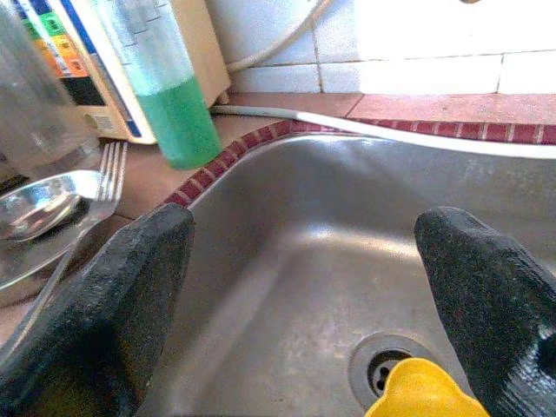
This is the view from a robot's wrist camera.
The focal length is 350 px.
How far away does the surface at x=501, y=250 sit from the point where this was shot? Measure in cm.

7.1 centimetres

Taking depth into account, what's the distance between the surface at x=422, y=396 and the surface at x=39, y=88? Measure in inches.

18.3 inches

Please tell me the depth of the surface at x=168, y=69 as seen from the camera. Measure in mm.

301 millimetres

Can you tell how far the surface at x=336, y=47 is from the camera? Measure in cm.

39.3 centimetres

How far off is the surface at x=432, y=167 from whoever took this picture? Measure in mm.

319 millimetres

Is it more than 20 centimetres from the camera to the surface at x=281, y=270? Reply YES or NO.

YES

